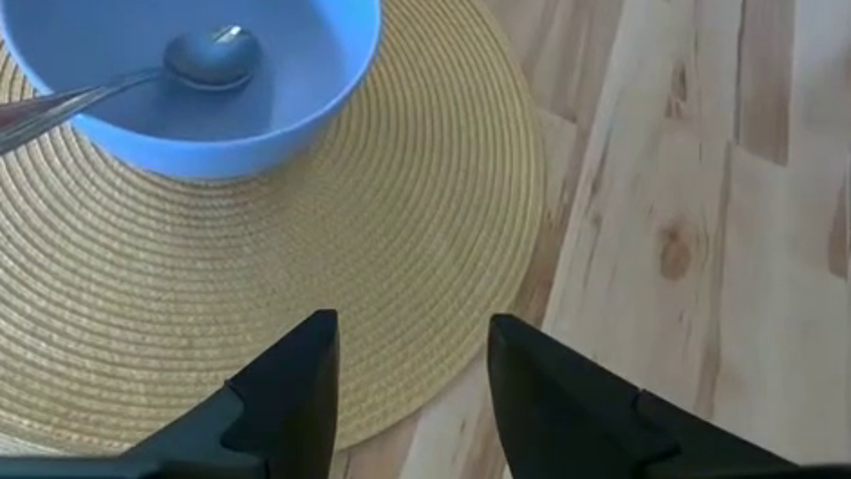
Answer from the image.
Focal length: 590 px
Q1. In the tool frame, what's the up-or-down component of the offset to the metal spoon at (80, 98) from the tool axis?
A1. It's 3.3 centimeters up.

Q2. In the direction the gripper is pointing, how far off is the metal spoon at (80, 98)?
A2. That'd be 11.0 centimeters.

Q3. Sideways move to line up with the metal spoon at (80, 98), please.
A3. Something like 11.2 centimeters to the left.

